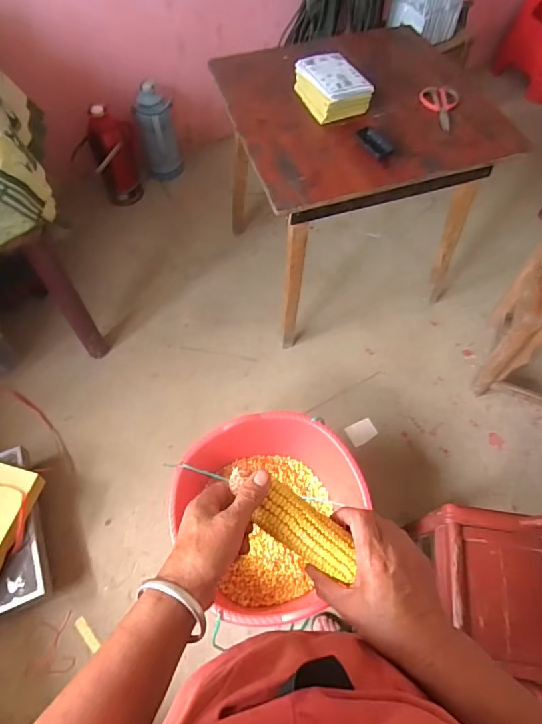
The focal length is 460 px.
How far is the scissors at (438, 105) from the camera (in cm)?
122.6
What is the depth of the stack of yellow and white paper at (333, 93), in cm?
123.7
